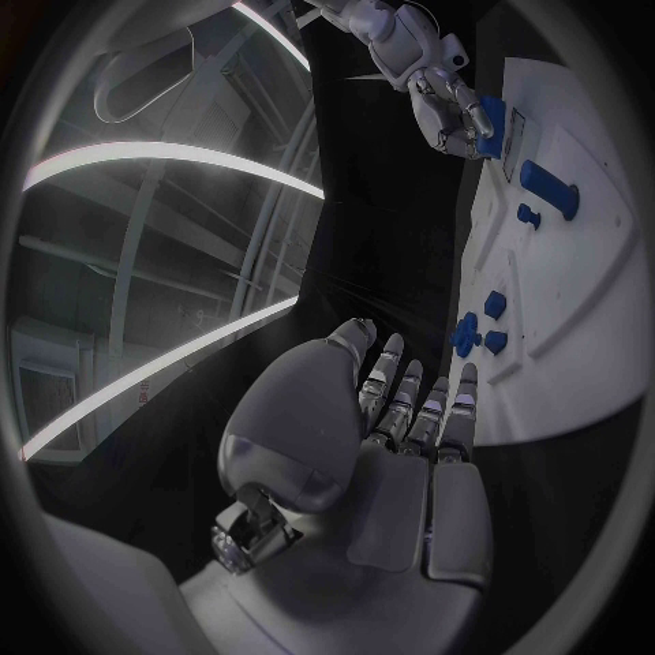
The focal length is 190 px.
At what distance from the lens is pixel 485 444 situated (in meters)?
0.108

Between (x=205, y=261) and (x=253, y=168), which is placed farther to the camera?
(x=205, y=261)

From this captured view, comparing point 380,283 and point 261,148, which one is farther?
point 261,148

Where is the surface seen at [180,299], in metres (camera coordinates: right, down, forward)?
(-1.954, -0.309, 1.943)

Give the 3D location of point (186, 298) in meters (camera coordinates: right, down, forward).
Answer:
(-1.884, -0.324, 1.977)

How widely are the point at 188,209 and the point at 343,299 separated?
2.071 m

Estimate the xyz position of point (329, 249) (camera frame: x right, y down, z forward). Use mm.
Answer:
(-3, -550, 1526)

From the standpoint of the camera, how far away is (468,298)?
25.6 cm

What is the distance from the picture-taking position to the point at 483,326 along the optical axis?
0.572ft

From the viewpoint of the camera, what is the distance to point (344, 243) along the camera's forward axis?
144.8 centimetres

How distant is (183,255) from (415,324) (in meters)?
2.492

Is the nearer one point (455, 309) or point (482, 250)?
point (482, 250)

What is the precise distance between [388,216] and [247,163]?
1.328 m

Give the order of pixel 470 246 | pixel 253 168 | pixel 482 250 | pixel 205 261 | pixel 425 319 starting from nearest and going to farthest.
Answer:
1. pixel 482 250
2. pixel 470 246
3. pixel 425 319
4. pixel 253 168
5. pixel 205 261

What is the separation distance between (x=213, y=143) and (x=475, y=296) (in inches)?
111.80

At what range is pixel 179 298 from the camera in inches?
75.91

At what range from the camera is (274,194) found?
6.762 feet

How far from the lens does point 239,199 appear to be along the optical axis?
2147mm

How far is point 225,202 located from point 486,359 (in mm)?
2790

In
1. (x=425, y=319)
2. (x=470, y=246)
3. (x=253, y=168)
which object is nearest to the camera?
(x=470, y=246)

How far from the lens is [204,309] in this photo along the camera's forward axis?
7.102 ft

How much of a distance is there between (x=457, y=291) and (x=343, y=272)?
1.109 metres

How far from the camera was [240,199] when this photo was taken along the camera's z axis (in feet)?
7.108
